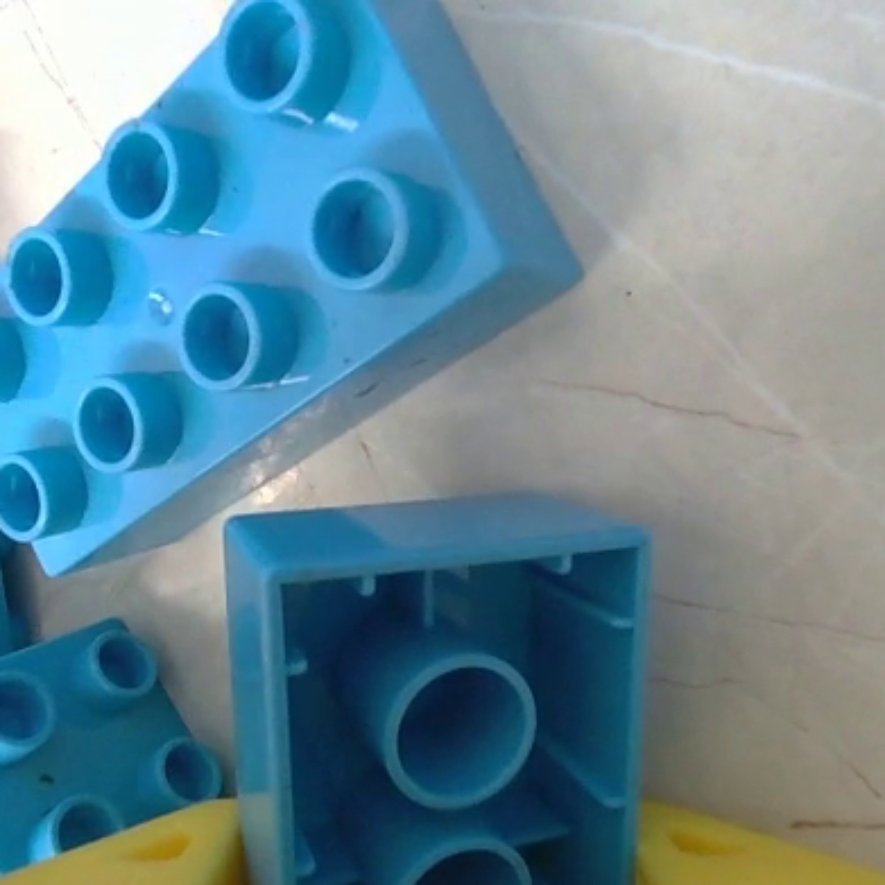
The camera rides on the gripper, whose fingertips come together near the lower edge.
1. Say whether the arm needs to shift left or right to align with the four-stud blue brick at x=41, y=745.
I'd say left.
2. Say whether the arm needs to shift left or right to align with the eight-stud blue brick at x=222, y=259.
I'd say left.
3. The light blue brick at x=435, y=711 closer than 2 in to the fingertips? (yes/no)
yes
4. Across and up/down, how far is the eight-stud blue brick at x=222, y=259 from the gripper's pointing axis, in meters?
It's 0.019 m to the left and 0.058 m up in the gripper's frame.
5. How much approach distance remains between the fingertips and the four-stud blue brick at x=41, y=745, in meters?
I'd say 0.009 m.
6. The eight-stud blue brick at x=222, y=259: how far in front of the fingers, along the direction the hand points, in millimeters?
13 mm or so.
